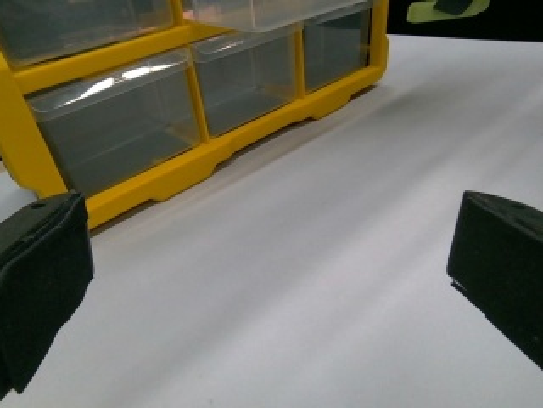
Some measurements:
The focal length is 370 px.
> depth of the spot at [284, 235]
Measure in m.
0.253 meters
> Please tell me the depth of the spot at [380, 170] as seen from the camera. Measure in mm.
308 millimeters
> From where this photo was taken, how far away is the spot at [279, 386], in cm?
16.8 centimeters
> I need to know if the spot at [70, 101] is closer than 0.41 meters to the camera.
Yes
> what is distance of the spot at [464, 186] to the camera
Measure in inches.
11.1 inches
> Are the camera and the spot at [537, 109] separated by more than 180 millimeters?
Yes
